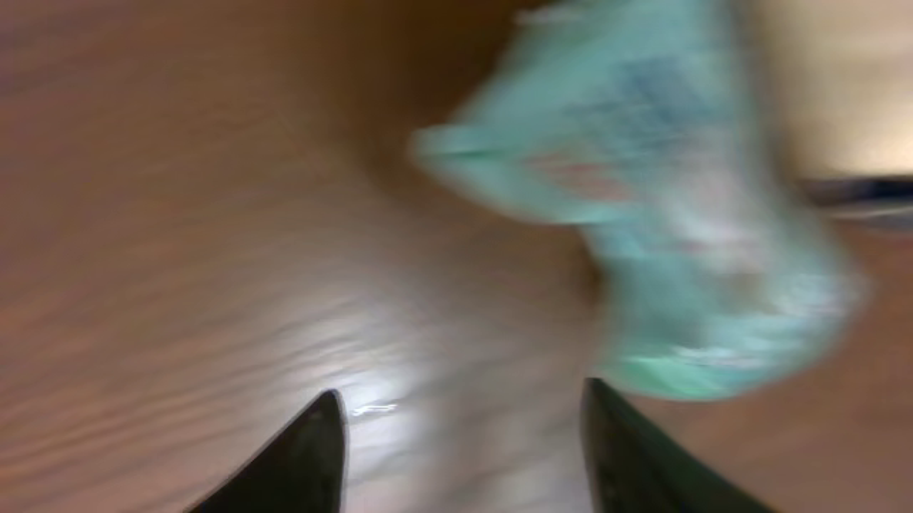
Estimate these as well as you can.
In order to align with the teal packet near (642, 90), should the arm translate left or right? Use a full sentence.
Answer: With the gripper as reference, the teal packet near (642, 90) sits to the right.
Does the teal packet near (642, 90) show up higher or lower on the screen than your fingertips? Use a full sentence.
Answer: The teal packet near (642, 90) is higher in the photo.
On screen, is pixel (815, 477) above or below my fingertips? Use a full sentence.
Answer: Pixel (815, 477) appears below the fingertips in the photo.
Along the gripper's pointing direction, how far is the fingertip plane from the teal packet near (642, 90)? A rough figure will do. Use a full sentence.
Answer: The gripper's remaining advance to be level with the teal packet near (642, 90) is 2 in.
